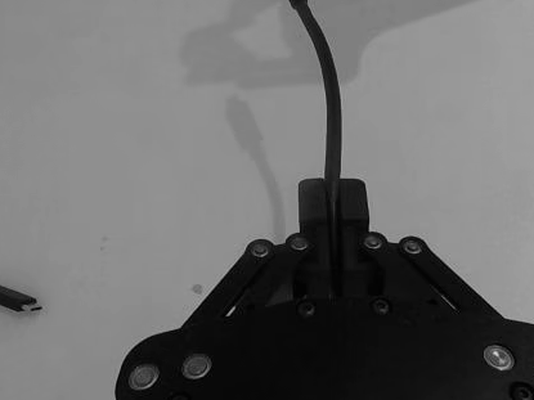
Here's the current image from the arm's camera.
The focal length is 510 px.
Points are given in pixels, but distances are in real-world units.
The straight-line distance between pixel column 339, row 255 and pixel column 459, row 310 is 39 mm.
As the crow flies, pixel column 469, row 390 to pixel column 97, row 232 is 213 mm.
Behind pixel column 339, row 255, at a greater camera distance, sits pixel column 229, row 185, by 110 mm.
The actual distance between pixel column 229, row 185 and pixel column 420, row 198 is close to 97 mm.
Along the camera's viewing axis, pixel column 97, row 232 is 268 mm out.
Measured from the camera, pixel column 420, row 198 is 247 mm away.
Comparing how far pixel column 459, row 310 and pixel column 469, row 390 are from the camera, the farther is pixel column 459, row 310.
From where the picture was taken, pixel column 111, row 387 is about 239 mm away.
